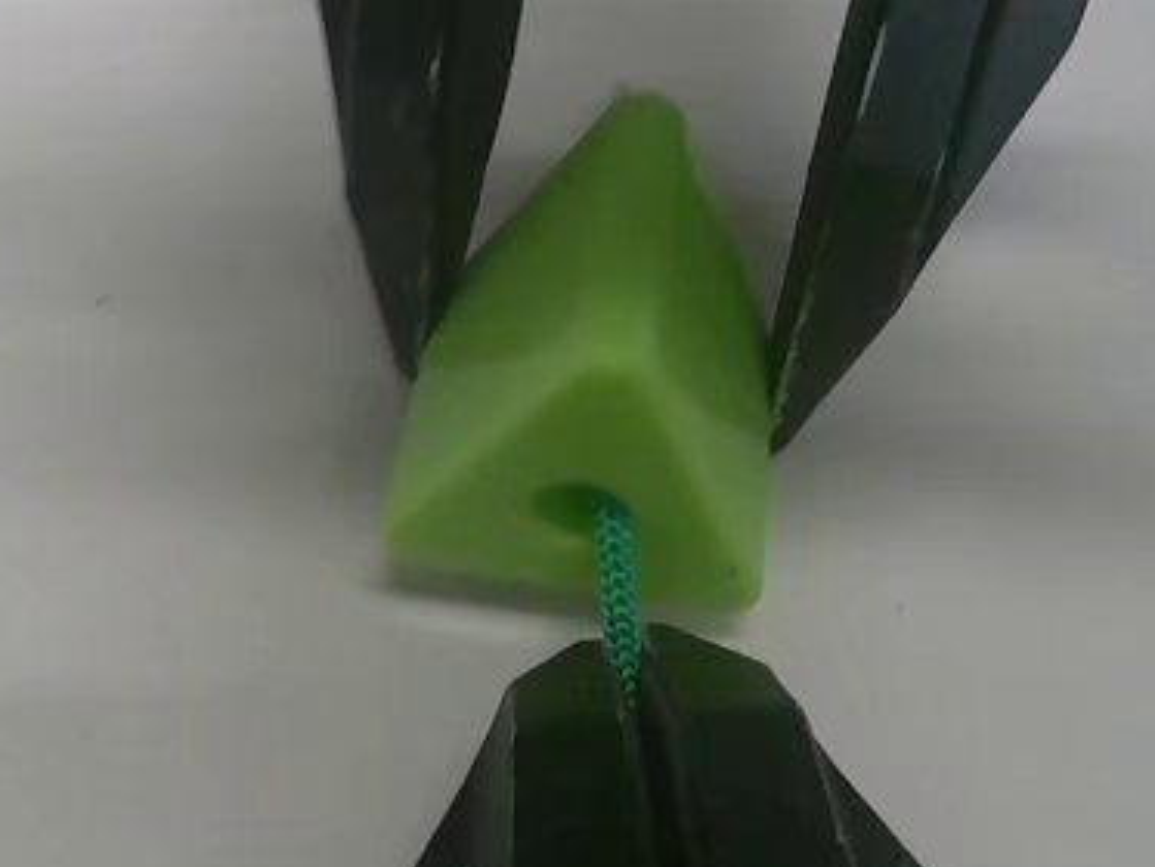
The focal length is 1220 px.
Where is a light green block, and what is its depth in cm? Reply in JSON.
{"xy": [596, 357], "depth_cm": 8.1}
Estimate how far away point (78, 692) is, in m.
0.097
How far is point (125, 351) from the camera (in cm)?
11.5
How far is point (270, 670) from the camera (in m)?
0.099
